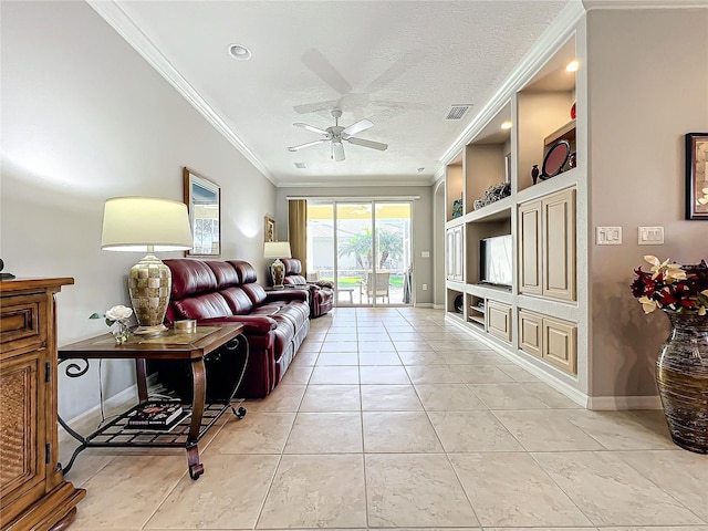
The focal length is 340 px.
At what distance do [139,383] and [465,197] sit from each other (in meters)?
4.48

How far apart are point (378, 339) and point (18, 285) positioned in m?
3.87

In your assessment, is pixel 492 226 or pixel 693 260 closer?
pixel 693 260

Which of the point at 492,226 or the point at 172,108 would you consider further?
the point at 492,226

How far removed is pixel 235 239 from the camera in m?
5.07

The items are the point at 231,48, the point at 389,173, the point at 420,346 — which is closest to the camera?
the point at 231,48

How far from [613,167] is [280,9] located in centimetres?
260

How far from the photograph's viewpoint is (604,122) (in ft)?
7.76

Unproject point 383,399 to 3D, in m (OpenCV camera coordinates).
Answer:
(0.22, 1.02, 2.56)

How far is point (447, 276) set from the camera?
6027mm

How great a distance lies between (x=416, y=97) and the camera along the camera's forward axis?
376cm

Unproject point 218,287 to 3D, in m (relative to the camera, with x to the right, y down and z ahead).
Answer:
(-1.45, 0.23, 3.62)

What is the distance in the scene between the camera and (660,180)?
7.73ft

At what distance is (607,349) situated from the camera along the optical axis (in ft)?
7.80

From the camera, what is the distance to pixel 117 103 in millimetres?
2461

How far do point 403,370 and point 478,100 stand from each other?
3.11 meters

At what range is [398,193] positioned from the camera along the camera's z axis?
7.81m

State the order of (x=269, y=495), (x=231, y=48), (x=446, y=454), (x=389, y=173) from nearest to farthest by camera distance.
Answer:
(x=269, y=495) → (x=446, y=454) → (x=231, y=48) → (x=389, y=173)

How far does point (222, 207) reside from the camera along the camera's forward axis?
4.55 metres

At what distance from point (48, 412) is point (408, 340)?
3.76m

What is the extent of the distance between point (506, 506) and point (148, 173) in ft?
10.8

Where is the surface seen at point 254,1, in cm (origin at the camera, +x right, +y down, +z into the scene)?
(-68, -181, 231)

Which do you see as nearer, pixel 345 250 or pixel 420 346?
pixel 420 346
